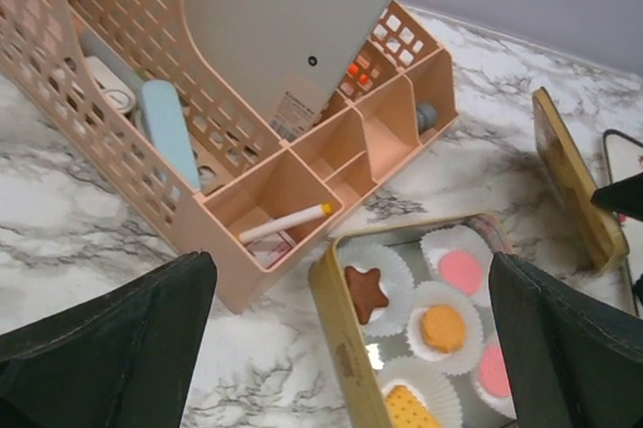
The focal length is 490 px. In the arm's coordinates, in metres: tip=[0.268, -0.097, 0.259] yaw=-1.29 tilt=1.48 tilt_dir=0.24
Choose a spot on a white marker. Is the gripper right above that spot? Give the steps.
White marker: at (322, 210)
Where the gripper would land: (204, 413)
Offset right in the image ≈ 0.046 m
Offset up in the image ≈ 0.132 m
Image right, in the arm's axes = (cos(yaw), sin(yaw)) = (cos(-1.29), sin(-1.29)) = (0.277, -0.961)
Image up, in the arm's axes = (-sin(yaw), cos(yaw)) = (0.961, 0.277)
Move = offset right × image right + offset up × image up = 0.046 × (0.277, -0.961) + 0.132 × (0.961, 0.277) = (0.140, -0.008) m
New position = tip + move = (0.268, -0.097) + (0.140, -0.008) = (0.408, -0.105) m
Distance to move = √(0.140² + (-0.008)²) = 0.140 m
Lined up (within 0.02 m)? 0.140 ≥ 0.02, so no
